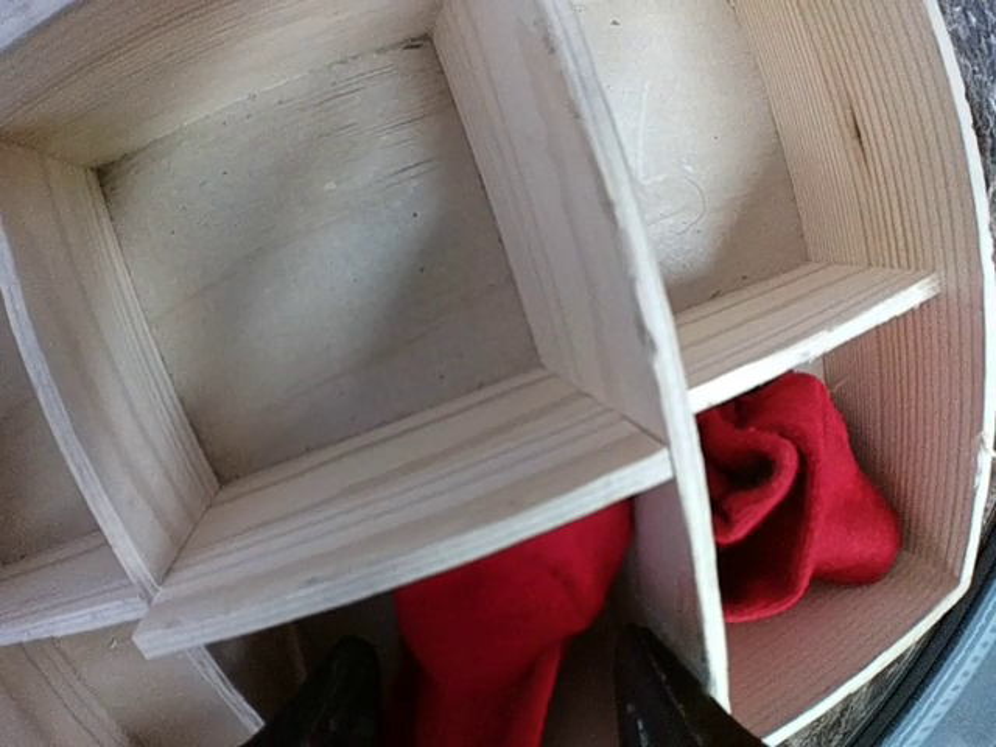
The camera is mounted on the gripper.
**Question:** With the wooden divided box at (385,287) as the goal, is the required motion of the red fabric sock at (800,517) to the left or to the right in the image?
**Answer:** left

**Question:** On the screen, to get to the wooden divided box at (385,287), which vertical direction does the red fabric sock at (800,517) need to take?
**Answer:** up

